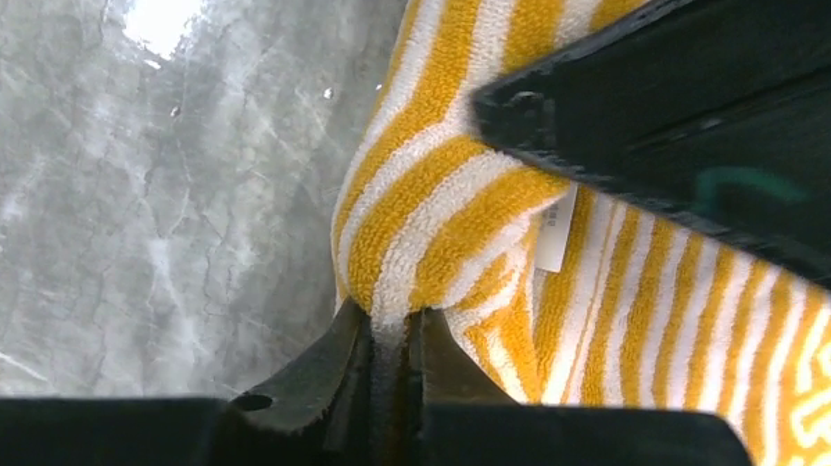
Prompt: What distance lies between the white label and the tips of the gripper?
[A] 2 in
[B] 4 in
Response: A

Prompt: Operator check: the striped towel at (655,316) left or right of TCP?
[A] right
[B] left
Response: A

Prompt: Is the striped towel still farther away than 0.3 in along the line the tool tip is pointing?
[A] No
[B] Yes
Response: B

